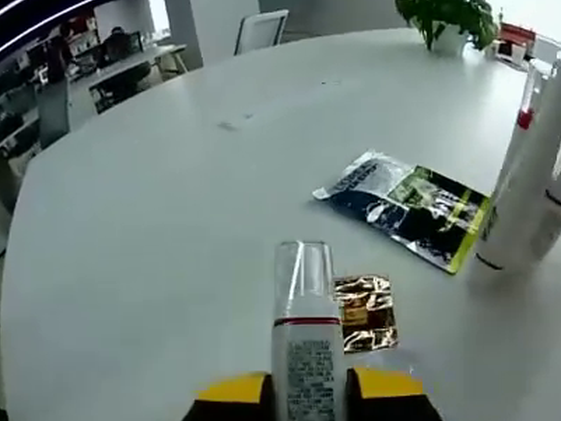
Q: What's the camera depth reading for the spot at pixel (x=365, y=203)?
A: ~0.280 meters
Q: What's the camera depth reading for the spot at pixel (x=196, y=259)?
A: ~0.261 meters
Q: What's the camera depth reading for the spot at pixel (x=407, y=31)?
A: ~1.261 meters
